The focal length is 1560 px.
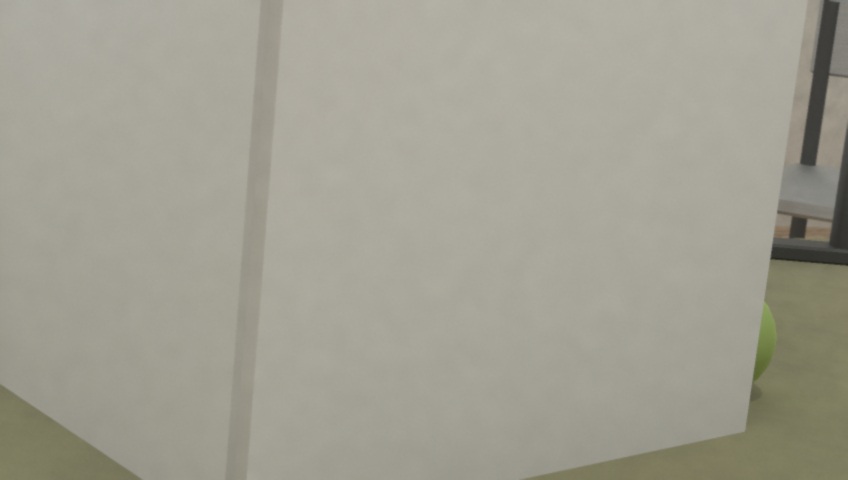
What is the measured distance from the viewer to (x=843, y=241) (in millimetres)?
1152

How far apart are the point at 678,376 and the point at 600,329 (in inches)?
2.40

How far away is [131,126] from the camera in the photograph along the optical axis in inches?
23.41

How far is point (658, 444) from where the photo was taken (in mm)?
697

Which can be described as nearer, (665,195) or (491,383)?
(491,383)

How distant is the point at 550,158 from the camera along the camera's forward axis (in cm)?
61.4

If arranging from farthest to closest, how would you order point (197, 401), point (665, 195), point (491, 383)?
point (665, 195) → point (491, 383) → point (197, 401)

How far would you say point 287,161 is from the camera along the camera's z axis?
534 millimetres

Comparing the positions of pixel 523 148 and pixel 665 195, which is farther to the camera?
pixel 665 195

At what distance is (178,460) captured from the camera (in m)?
0.58

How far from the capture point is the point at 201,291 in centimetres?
56.2

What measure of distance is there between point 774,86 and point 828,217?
5.687ft

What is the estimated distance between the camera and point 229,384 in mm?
551

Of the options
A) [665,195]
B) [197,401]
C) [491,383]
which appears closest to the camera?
[197,401]

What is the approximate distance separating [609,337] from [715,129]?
0.335ft

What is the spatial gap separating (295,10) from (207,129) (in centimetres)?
5.9

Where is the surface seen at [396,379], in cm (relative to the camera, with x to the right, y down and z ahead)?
(-1.0, 5.3, 58.8)

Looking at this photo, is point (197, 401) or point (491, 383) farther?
point (491, 383)

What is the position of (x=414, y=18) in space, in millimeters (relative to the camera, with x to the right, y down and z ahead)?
(-3, -79, 555)

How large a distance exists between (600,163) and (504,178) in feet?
0.17

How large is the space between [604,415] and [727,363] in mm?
80

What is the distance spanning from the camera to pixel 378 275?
1.873 ft

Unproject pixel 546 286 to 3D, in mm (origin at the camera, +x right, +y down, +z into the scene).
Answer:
(49, 19, 629)
